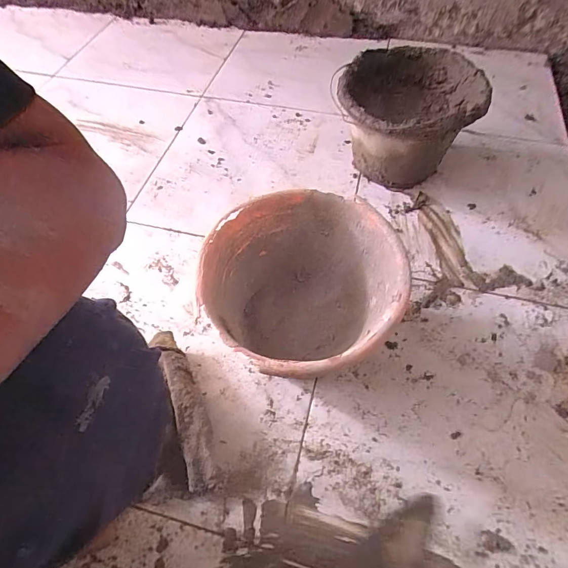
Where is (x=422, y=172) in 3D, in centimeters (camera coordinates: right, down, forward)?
(24.6, -19.8, 67.0)

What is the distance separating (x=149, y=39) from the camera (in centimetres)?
107.4

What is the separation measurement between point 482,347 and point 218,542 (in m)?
0.42

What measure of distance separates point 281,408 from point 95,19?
4.159 feet

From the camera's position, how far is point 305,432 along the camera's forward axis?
480mm

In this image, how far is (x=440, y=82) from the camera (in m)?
0.68

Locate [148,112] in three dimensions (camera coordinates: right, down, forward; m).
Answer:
(-0.306, -0.387, 0.852)

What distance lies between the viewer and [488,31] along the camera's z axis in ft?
3.17

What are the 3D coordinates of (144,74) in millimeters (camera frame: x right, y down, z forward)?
(-360, -542, 974)

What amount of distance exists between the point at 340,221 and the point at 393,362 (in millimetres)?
209

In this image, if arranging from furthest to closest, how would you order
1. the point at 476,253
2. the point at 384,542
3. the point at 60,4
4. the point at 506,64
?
the point at 60,4
the point at 506,64
the point at 476,253
the point at 384,542

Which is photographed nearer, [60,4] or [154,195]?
[154,195]

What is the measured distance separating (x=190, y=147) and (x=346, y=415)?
612 millimetres

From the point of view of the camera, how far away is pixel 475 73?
2.058 ft

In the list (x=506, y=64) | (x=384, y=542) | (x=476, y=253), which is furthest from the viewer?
(x=506, y=64)

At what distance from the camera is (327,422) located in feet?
1.59

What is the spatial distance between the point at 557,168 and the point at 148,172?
799mm

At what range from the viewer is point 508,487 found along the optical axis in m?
0.44

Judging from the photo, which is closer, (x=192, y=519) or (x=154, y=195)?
(x=192, y=519)

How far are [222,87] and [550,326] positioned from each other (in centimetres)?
82.5

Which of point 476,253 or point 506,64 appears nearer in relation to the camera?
point 476,253

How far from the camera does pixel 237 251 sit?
19.07 inches

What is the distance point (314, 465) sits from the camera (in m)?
0.46
